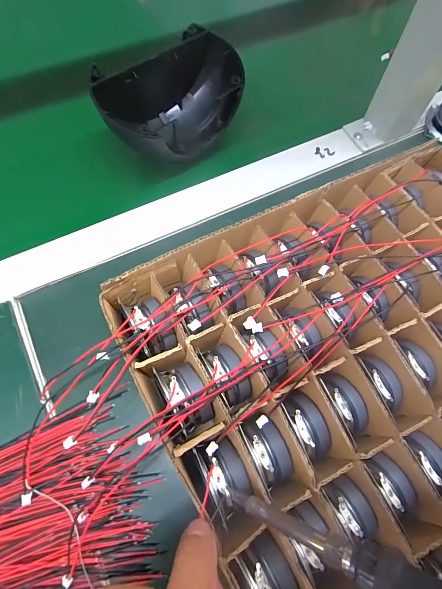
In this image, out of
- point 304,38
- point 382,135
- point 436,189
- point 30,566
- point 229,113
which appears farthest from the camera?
point 304,38

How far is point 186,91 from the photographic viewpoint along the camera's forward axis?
335 mm

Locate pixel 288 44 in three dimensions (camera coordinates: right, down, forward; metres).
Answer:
(0.109, -0.394, 0.497)

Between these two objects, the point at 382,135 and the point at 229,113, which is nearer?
the point at 229,113

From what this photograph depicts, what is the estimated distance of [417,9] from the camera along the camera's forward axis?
0.831 feet

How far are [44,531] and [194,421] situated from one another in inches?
4.73

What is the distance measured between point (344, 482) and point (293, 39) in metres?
0.602

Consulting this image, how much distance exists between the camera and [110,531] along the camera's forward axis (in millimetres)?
202

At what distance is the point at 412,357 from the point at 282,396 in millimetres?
94

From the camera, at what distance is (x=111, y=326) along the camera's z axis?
0.199 meters

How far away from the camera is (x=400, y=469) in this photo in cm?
17.7

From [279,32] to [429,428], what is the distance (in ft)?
1.915

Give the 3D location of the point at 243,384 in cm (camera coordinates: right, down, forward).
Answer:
(1.6, 6.1, 20.1)

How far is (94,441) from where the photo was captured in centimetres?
22.4

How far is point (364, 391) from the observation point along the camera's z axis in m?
0.189

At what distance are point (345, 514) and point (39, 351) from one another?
245mm

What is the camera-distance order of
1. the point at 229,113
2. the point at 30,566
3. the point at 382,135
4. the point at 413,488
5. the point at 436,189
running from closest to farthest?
the point at 413,488, the point at 30,566, the point at 436,189, the point at 229,113, the point at 382,135

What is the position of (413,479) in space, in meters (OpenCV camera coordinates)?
(0.116, 0.111, 0.171)

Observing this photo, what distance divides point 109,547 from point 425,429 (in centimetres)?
22.1

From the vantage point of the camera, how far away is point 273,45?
50.4 centimetres

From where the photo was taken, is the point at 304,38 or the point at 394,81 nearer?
the point at 394,81

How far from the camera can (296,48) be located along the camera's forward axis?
0.495 meters

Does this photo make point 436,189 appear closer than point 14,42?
Yes
